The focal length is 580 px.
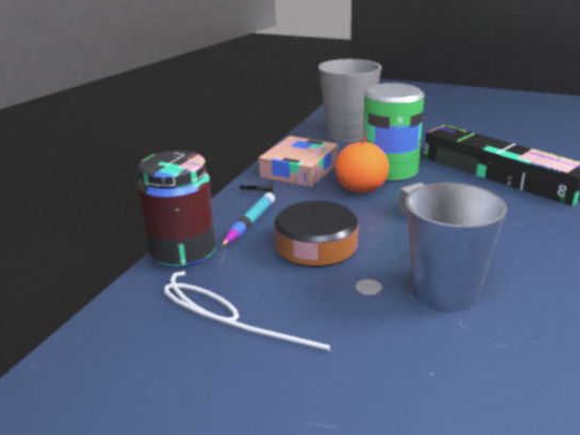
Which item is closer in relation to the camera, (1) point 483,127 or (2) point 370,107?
(2) point 370,107

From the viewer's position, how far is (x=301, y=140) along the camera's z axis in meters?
0.803

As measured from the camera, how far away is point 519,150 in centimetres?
72.3

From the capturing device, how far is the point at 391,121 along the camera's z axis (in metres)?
0.701

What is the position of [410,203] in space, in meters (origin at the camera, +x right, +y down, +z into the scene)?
(0.105, -0.012, 0.500)

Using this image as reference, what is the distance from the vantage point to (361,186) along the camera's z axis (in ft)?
2.261

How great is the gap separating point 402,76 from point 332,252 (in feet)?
2.324

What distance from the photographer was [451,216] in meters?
0.527

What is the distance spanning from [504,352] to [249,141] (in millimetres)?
2586

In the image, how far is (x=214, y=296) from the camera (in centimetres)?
52.9

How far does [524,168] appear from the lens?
696mm

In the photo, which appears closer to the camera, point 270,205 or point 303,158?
point 270,205

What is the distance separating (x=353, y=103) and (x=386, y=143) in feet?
0.460

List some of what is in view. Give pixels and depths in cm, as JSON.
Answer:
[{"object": "cup", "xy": [346, 96], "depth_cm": 82.7}, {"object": "jar", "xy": [176, 207], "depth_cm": 54.3}, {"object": "marker", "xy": [249, 217], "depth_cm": 64.2}]

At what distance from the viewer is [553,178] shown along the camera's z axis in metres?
0.672

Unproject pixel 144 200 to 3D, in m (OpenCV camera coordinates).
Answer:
(-0.134, -0.016, 0.551)

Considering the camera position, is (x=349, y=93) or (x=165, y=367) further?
(x=349, y=93)

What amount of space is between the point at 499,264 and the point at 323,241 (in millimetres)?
176
